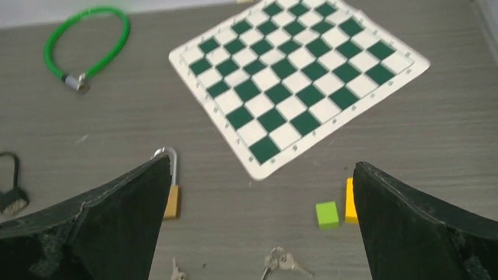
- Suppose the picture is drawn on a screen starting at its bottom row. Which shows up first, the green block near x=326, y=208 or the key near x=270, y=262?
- The key
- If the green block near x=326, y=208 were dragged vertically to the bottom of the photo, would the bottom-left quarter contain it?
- No
